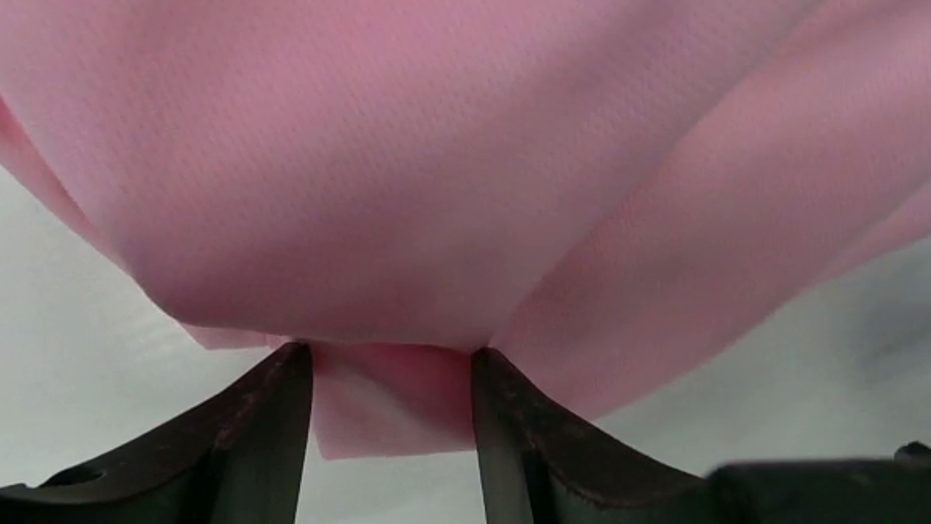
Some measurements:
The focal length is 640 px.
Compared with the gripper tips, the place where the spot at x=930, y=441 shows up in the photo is lower.
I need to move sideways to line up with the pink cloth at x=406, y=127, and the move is 0.4 centimetres right.
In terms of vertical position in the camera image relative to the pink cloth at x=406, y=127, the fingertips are further down.
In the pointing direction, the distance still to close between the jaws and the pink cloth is 1.0 centimetres.
